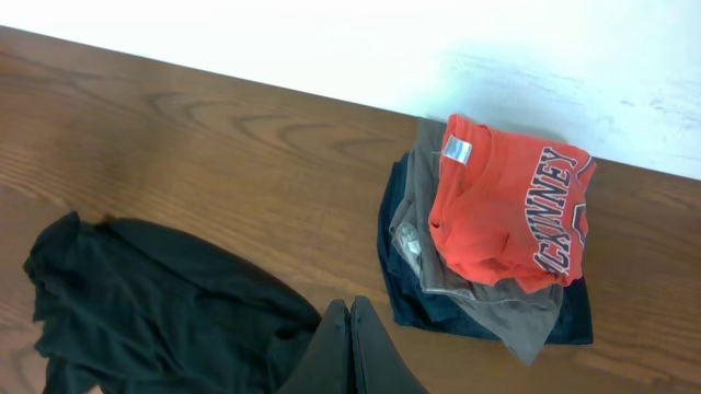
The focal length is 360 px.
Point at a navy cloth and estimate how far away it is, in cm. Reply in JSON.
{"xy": [429, 312], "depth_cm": 47.6}
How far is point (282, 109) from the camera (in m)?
0.69
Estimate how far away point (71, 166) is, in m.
0.64
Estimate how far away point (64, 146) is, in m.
0.66
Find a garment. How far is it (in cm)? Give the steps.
Location: (507, 218)
Endpoints: (437, 194), (586, 221)
Size in pixels = √((586 - 437)² + (221 - 194)²) = 151 px
Actual size ≈ 18.3 cm
Depth = focal length · actual size / size in pixels = 360 · 18.3 / 151 = 43.6 cm
